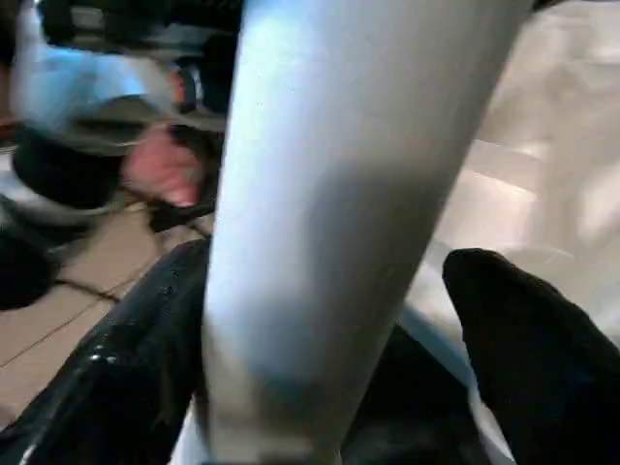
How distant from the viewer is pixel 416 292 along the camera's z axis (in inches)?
9.75

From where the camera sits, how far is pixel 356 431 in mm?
227

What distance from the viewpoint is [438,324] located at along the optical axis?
0.222 meters

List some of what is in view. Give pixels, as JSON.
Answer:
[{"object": "leg", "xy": [328, 193]}]
